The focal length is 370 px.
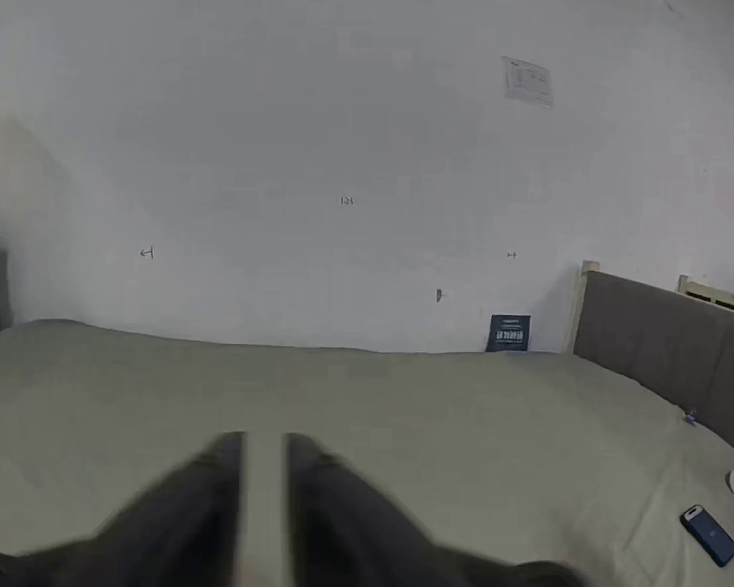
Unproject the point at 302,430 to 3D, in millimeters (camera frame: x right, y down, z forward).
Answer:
(-115, 266, 682)

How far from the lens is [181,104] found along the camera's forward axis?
98.7 cm

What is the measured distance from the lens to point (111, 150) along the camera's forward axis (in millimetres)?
964

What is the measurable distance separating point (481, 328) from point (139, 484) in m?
1.187

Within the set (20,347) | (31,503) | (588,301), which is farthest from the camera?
(588,301)

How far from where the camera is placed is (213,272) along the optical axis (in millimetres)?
1119

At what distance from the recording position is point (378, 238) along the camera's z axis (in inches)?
47.35

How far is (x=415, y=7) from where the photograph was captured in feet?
3.499

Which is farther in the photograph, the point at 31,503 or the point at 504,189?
the point at 504,189

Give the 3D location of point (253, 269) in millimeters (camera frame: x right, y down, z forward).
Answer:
(-358, -78, 1142)

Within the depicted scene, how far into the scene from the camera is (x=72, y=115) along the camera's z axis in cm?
90.0

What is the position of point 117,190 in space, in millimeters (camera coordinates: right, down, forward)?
(-804, -348, 998)

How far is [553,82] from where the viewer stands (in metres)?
1.219

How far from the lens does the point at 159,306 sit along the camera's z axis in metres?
1.105

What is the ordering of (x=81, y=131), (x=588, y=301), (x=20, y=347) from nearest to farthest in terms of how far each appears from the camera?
(x=20, y=347) → (x=81, y=131) → (x=588, y=301)

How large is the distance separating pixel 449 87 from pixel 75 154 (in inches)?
51.72

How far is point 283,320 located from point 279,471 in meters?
0.690

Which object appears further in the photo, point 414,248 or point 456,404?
point 414,248

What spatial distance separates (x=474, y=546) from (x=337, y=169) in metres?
1.039

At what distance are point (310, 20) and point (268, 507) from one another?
1.325m

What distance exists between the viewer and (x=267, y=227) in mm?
1126

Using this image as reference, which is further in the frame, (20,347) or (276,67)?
(276,67)

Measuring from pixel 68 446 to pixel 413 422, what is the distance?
2.204 feet
